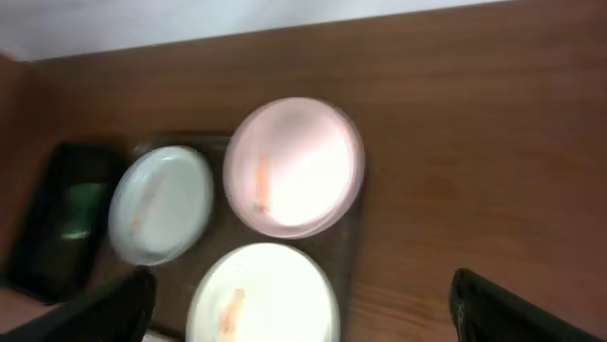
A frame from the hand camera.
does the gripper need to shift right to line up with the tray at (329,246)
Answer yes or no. Yes.
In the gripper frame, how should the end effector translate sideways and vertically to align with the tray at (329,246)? Right 35mm and down 177mm.
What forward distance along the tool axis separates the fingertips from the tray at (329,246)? 241mm.
